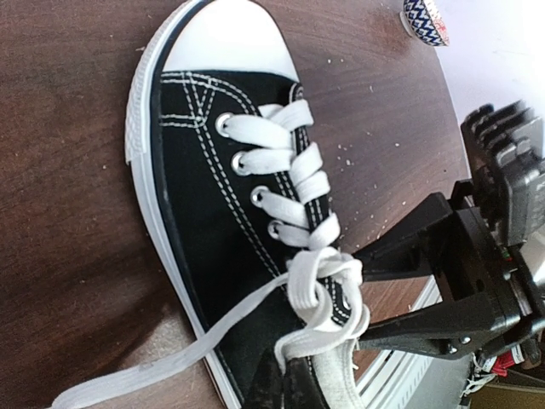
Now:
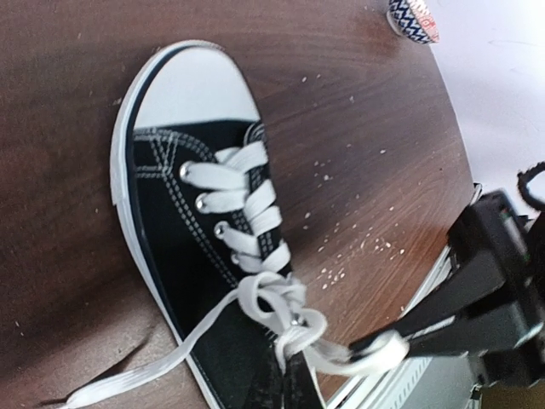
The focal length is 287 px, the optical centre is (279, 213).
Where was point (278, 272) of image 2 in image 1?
[331, 246]
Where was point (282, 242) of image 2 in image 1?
[331, 212]
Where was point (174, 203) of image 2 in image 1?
[207, 160]
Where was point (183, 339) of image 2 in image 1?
[207, 330]
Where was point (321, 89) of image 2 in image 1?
[344, 73]
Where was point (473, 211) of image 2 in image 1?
moved
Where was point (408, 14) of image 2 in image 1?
[423, 15]
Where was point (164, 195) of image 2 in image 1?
[196, 149]
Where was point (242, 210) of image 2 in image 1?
[287, 173]
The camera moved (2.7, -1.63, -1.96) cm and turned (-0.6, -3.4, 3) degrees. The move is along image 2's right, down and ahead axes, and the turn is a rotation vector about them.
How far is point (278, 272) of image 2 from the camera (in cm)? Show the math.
Match in image 1: (331, 246)
Lens distortion: small
Corrected for the turn = (331, 246) rotated by (0.6, 3.4, -3) degrees = (350, 240)
Shift in x = 350 - 278 = 72 px
Pixels from centre = 350 - 279 = 71 px
Depth = (focal length * move right - pixels from centre * move ahead) / shift = (287 * 2.7 - 71 * (-1.96)) / 72 = (774.9 - (-139.16)) / 72 = 914.06 / 72 = 12.7 cm
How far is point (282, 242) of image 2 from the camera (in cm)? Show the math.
Match in image 1: (331, 212)
Lens distortion: small
Corrected for the turn = (331, 212) rotated by (0.6, 3.4, -3) degrees = (349, 206)
Shift in x = 349 - 282 = 67 px
Pixels from centre = 349 - 279 = 70 px
Depth = (focal length * move right - pixels from centre * move ahead) / shift = (287 * 2.7 - 70 * (-1.96)) / 67 = (774.9 - (-137.2)) / 67 = 912.1 / 67 = 13.6 cm
